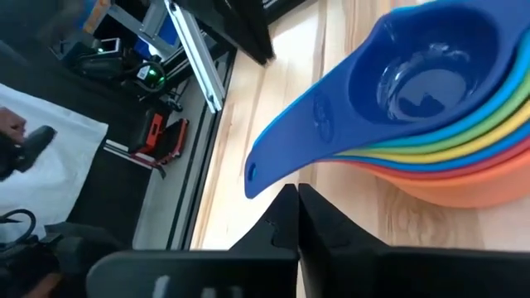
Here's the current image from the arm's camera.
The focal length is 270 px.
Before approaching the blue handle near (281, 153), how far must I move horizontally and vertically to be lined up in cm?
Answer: 0.5 cm left, 0.8 cm up.
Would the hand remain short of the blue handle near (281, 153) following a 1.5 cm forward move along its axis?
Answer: Yep.
